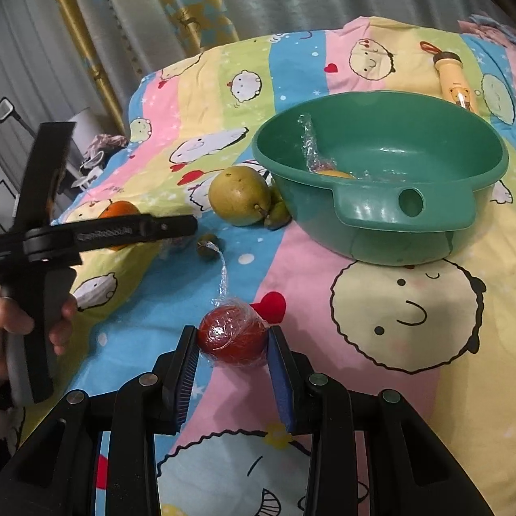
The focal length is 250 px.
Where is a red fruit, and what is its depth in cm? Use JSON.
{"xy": [232, 334], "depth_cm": 11.1}
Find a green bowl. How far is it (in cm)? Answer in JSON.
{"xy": [427, 162], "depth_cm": 18.0}
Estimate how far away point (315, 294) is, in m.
0.152
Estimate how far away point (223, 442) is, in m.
0.106
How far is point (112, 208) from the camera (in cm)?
27.1
